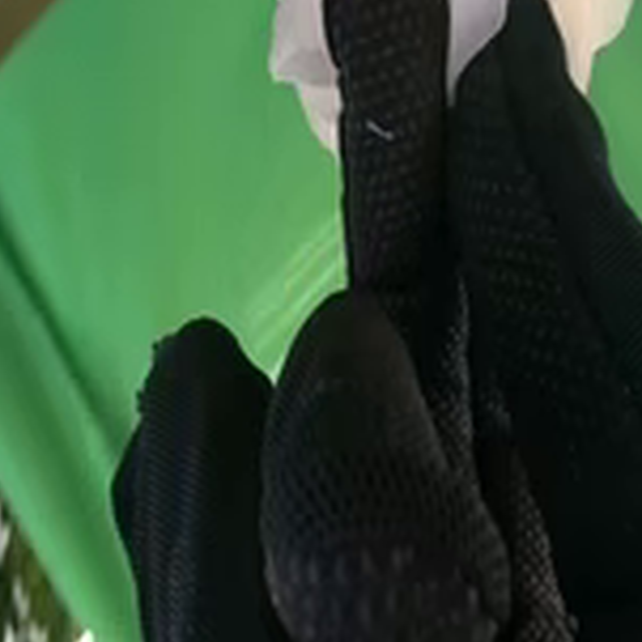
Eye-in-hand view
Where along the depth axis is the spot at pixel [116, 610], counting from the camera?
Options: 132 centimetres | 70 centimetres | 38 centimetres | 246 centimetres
132 centimetres

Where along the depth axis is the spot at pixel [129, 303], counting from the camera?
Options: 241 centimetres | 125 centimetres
125 centimetres

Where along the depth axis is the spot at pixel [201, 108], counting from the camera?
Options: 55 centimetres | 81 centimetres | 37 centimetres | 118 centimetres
118 centimetres

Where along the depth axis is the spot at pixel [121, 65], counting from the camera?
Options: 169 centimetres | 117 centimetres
117 centimetres

